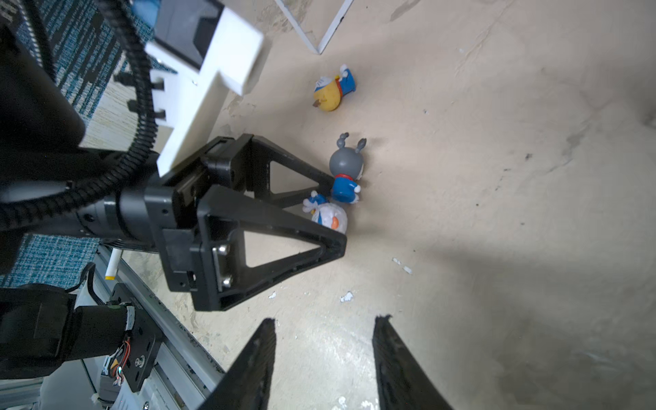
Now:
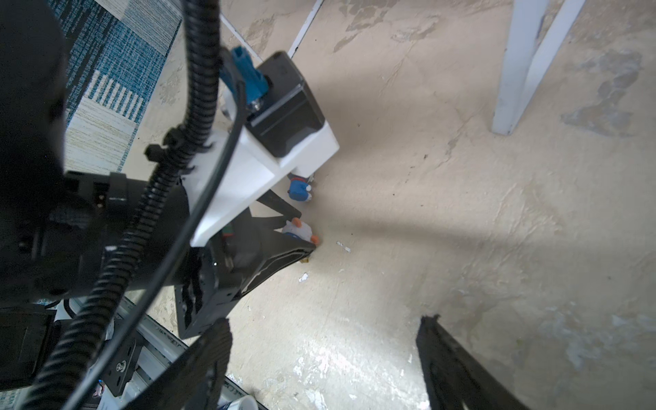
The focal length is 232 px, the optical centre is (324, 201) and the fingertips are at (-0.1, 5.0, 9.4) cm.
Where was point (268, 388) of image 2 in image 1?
out of view
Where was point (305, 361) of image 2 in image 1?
[348, 403]
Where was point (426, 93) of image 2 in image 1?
[530, 70]
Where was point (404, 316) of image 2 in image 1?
[493, 374]
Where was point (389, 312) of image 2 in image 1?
[469, 365]
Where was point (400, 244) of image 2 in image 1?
[488, 273]
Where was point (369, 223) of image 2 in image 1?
[439, 239]
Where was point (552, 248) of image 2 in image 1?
out of view
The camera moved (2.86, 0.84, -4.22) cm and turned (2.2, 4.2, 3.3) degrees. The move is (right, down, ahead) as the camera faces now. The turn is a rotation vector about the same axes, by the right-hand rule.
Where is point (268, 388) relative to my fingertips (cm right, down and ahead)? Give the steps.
Match in image 1: out of view, so can't triangulate
Estimated depth ≈ 21.0 cm
Right of the camera ≈ -5.1 cm
Down from the camera ≈ 15.9 cm
From the fingertips = (right, down, depth) − fingertips = (-5.1, 15.9, 21.0) − (-0.1, 5.0, 9.4) = (-5.0, 10.9, 11.6) cm
Between the fingers? no
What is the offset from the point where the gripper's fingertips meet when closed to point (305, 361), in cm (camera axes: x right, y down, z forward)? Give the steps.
Match in image 1: (348, 403)
Lens distortion: small
Without the rotation = (348, 403) rotated by (-2.2, -4.2, -3.3) degrees = (344, 416)
Shift in y = 416 − 361 = 55 px
Pixels from centre = 416 − 201 = 215 px
Depth = (focal length × move down − pixels from centre × move ahead) / shift = (232 × 0.84 − 215 × (-4.22)) / 55 = (194.88 − (-907.3)) / 55 = 1102.18 / 55 = 20.0 cm
Right of the camera ≈ -1.6 cm
Down from the camera ≈ 12.9 cm
From the fingertips = (right, down, depth) − fingertips = (-1.6, 12.9, 20.0) − (-0.1, 5.0, 9.4) = (-1.5, 7.9, 10.6) cm
Between the fingers? no
